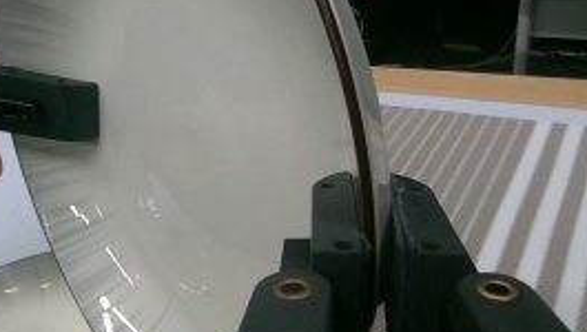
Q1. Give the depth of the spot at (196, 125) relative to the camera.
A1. ~17.3 centimeters.

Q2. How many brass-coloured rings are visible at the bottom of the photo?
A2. Two brass-coloured rings are visible.

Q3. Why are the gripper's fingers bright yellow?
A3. The gripper's fingers are not bright yellow; they are black or very dark in colour.

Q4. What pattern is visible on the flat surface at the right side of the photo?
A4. The surface bears a pattern of beige and white stripes.

